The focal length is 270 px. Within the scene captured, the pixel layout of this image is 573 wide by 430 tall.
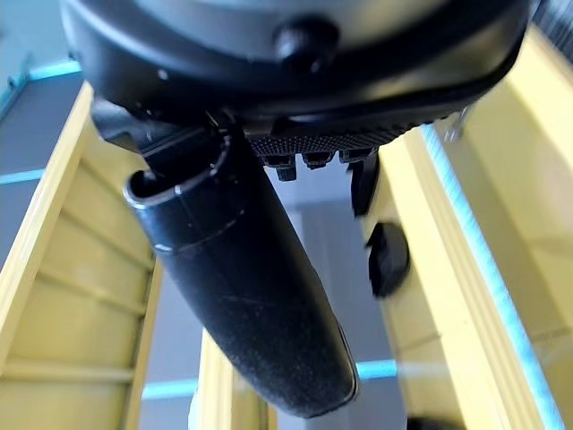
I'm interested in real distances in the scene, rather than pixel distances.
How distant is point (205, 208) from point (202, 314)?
3.2 centimetres

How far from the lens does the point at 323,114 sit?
0.058 meters

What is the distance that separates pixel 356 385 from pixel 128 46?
0.115 meters

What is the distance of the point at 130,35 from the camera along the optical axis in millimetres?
44

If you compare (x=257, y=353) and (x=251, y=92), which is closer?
(x=251, y=92)

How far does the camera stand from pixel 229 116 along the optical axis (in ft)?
0.183

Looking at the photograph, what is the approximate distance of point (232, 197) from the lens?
0.060 metres

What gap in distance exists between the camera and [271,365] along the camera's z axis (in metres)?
0.082

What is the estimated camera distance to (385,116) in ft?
0.193

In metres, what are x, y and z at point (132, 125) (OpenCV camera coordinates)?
(-0.031, -0.020, 0.055)

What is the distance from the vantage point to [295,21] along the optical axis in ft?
0.149

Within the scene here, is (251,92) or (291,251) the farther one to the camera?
(291,251)

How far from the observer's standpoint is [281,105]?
5.4cm

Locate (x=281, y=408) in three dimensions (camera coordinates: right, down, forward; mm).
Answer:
(-1, 64, 93)

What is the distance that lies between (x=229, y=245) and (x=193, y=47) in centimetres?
4.0

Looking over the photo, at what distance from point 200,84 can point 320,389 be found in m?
0.093

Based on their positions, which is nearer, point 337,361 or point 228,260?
point 228,260

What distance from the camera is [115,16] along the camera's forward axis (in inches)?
1.79

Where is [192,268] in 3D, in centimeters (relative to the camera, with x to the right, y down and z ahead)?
(-2.3, 1.1, 6.4)

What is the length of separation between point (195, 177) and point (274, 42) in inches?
1.15
